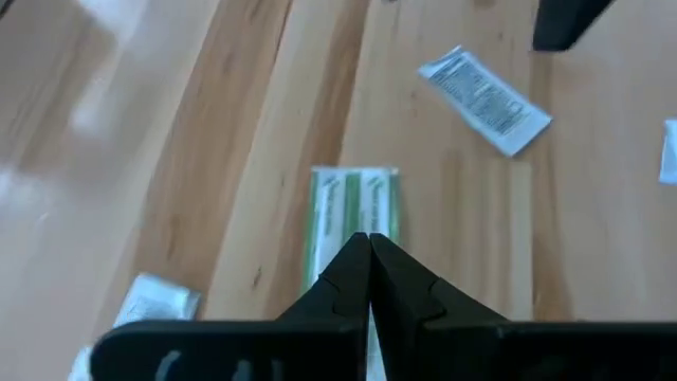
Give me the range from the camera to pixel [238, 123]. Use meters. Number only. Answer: 0.173
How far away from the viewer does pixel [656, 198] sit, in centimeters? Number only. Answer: 15.0
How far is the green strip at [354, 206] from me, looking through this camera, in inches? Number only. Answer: 6.1
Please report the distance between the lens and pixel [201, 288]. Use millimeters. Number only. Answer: 146
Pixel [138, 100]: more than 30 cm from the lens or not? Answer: no
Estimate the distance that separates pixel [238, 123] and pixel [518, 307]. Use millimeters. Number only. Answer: 152
